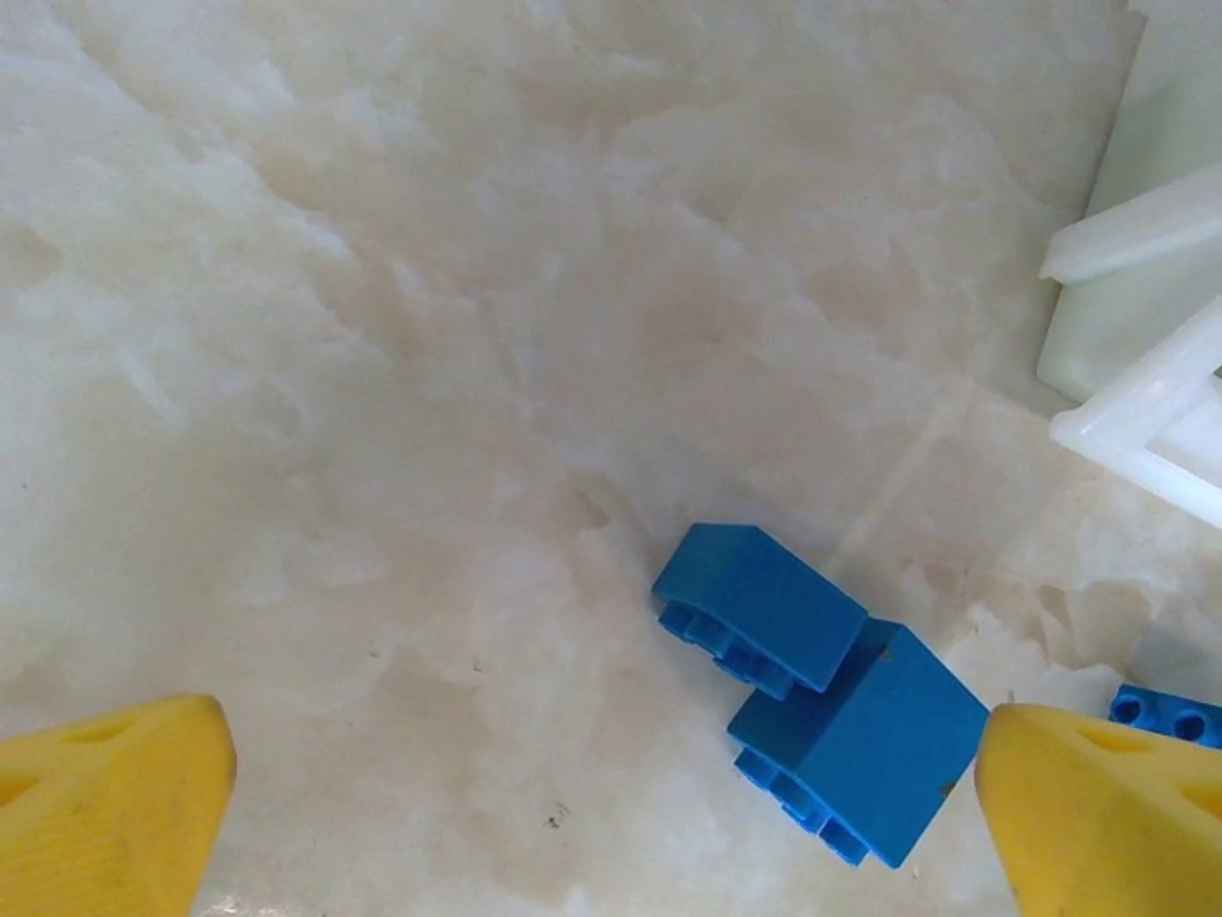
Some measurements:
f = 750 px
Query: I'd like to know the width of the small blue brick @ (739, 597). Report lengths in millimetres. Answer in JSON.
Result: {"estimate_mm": 42}
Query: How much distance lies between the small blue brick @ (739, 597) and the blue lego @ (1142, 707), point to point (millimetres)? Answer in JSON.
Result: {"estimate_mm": 130}
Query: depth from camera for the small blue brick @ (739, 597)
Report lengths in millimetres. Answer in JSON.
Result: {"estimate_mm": 144}
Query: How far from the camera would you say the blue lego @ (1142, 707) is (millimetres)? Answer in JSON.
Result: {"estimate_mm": 193}
